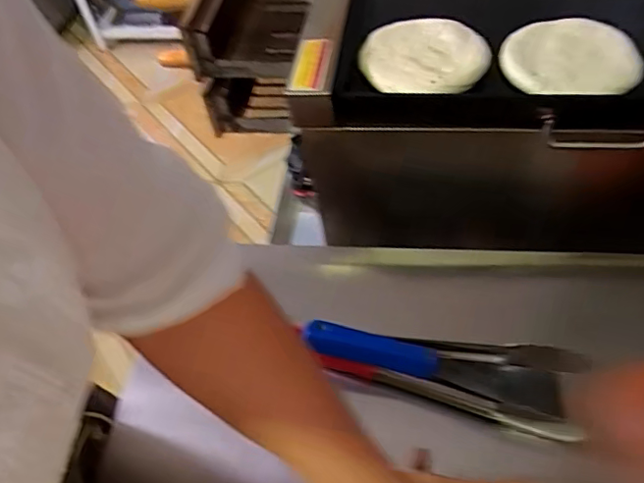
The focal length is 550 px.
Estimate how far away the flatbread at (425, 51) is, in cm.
58.3
